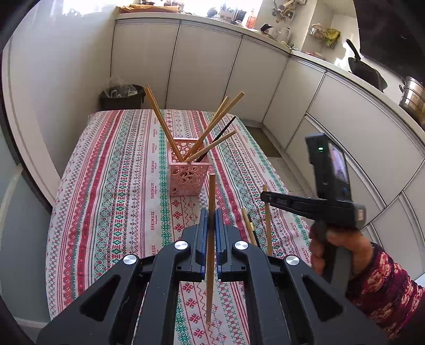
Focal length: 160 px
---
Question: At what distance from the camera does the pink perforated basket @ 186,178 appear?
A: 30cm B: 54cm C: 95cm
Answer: A

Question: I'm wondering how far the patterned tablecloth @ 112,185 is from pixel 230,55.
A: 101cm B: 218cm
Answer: A

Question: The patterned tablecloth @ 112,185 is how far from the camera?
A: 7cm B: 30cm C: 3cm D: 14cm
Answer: B

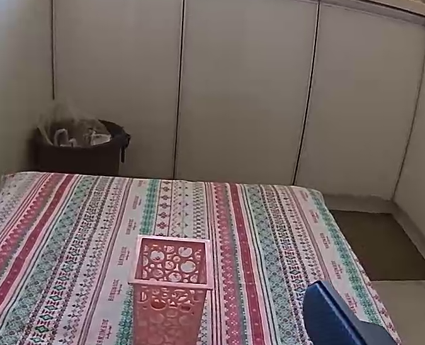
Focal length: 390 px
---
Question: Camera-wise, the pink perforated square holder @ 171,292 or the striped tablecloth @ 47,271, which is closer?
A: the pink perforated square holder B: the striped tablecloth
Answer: A

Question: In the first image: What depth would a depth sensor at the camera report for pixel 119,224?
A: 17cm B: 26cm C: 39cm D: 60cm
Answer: B

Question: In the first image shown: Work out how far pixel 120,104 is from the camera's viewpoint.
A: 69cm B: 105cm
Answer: A

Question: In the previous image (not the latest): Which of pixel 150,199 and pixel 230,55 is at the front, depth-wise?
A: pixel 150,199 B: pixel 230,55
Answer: A

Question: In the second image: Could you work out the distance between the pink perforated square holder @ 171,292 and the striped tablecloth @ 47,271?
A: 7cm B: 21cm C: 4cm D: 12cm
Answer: B

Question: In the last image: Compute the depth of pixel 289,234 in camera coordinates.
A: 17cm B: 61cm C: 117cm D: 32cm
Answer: B

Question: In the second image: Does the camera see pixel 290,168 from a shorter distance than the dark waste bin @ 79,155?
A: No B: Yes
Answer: A

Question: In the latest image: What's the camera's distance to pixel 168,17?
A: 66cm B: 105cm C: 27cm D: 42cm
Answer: B

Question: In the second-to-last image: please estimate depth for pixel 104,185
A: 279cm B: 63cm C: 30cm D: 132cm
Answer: C

